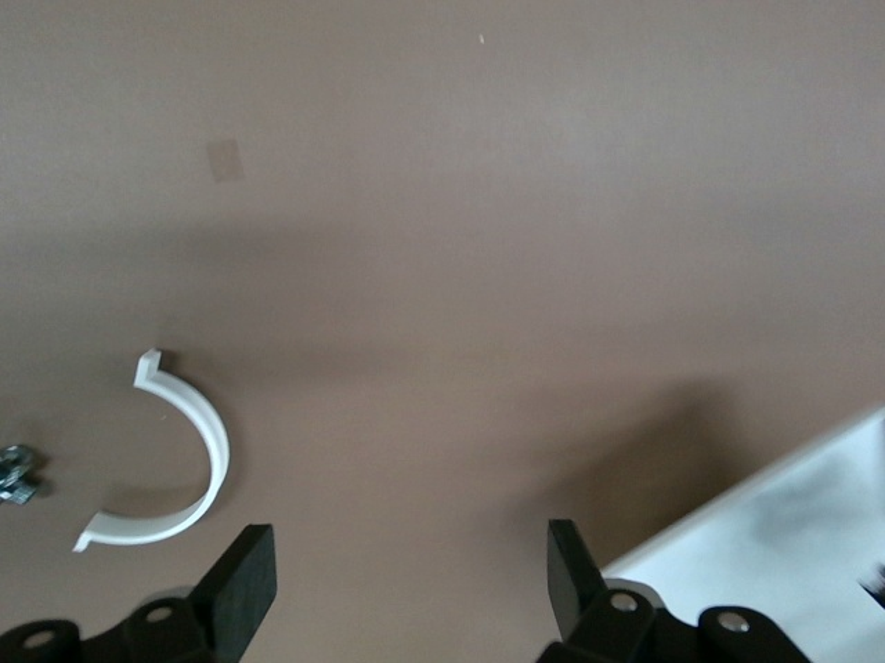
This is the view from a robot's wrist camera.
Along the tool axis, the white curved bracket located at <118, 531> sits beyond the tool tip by 29.3 centimetres.
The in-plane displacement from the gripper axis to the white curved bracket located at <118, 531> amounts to 28.0 centimetres left and 13.5 centimetres down.
